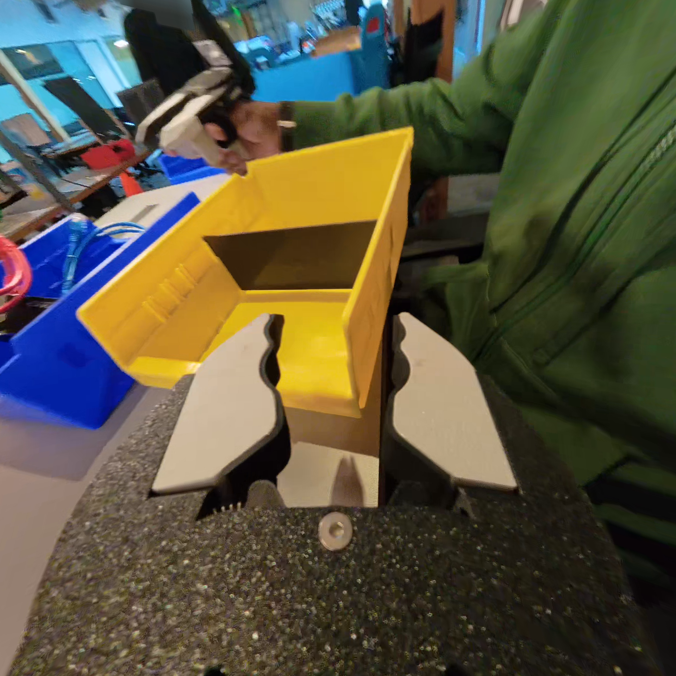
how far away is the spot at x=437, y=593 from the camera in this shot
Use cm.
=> Roughly 4.3 centimetres
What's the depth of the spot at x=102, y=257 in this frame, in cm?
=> Roughly 43.6 centimetres
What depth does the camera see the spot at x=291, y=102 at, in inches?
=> Roughly 16.1 inches
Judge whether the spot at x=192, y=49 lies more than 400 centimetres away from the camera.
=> Nope
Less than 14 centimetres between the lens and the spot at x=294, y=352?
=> Nope
